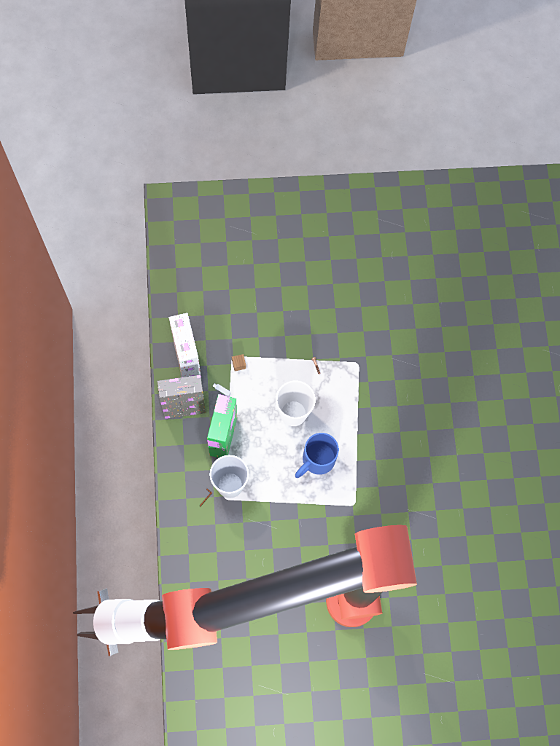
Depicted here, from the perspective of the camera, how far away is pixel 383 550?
1.58 metres

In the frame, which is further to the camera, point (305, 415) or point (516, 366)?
point (516, 366)

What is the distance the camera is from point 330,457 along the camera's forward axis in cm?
231.4

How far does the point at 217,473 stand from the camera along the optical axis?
2254 millimetres

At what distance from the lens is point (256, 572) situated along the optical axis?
224.6 centimetres

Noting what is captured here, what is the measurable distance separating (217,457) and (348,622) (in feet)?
1.41

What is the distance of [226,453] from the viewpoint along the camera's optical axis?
2.25m

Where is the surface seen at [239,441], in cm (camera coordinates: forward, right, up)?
(232.2, -8.4, -14.2)

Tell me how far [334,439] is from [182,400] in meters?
0.32

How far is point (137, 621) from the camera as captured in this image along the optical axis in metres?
1.77

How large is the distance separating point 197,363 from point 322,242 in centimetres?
44.8

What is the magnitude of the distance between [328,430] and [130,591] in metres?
0.96

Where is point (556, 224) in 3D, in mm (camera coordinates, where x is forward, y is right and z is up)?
(2492, 619, 332)

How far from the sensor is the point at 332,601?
2.20 metres

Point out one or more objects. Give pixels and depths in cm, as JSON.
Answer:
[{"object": "mug", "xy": [319, 454], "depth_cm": 231.4}]

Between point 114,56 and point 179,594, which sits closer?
point 179,594

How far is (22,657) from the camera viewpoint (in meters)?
2.21

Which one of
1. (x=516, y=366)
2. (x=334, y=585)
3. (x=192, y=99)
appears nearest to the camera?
(x=334, y=585)
